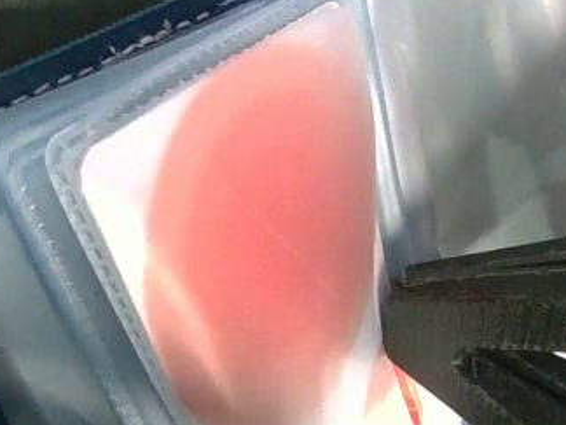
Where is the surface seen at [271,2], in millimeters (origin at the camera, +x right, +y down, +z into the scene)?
(-2, -28, 98)

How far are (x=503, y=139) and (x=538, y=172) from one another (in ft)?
0.05

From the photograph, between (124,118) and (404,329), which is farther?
(404,329)

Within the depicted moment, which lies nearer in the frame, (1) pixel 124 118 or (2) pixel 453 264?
(1) pixel 124 118

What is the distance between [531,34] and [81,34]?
0.09 meters

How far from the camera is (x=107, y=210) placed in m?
0.08

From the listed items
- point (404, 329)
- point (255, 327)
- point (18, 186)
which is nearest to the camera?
point (18, 186)

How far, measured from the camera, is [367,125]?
0.358ft

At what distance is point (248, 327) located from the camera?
94 millimetres

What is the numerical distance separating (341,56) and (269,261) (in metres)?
0.03

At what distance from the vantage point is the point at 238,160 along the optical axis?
8.8cm

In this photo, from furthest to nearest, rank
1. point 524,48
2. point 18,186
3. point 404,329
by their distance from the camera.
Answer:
point 524,48 > point 404,329 > point 18,186

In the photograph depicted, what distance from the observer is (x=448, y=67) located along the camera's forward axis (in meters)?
0.13

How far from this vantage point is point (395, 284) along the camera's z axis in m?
0.12

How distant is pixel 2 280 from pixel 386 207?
0.220ft

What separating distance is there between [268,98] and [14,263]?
0.04 m

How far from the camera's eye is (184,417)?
88 mm

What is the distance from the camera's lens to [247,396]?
0.10 meters

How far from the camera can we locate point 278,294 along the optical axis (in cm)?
9.7

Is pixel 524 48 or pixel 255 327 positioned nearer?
pixel 255 327

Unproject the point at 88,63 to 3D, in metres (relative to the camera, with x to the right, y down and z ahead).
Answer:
(-0.024, -0.018, 0.088)

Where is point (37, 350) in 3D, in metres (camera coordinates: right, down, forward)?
(-0.030, 0.017, 0.082)

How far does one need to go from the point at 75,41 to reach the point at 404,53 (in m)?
0.06
